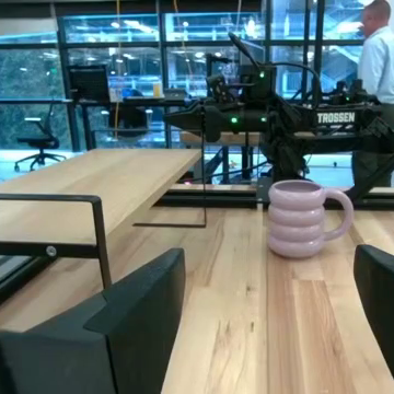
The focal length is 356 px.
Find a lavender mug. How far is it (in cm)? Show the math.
Location: (303, 217)
Endpoints: (309, 258), (311, 181)
Size in the image = √((311 − 309)² + (258 − 181)²) = 77 px
Physical size ≈ 12.2 cm
Depth = focal length × physical size / size in the image = 356 × 12.2 / 77 = 56.4 cm
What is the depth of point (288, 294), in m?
0.454
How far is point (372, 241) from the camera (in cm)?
61.2
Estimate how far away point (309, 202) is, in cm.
51.8
